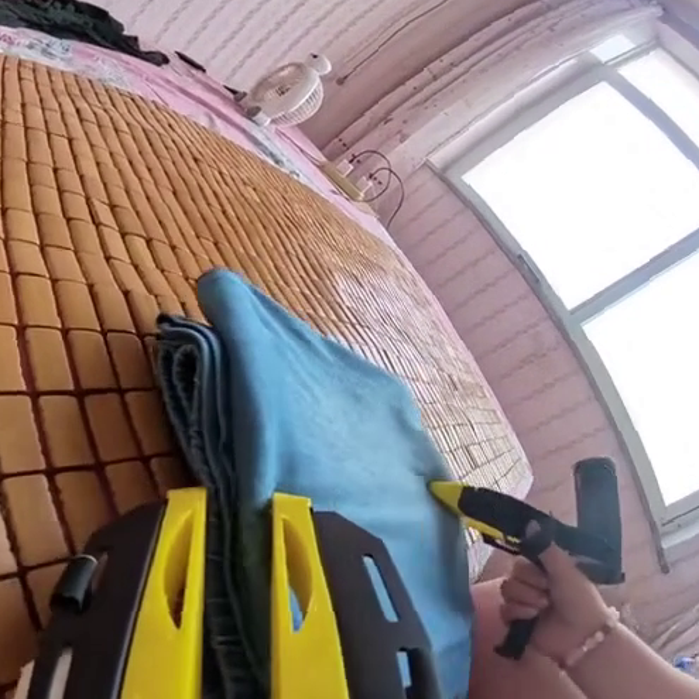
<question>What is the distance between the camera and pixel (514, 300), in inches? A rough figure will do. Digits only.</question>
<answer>76</answer>
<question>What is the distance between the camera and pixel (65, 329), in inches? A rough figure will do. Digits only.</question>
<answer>7</answer>
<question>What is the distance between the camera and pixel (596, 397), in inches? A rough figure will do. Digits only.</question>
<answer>67</answer>
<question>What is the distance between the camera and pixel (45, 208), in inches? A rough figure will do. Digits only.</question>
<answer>10</answer>
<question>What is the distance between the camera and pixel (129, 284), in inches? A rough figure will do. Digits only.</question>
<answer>10</answer>
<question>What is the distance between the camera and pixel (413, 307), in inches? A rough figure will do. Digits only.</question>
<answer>41</answer>
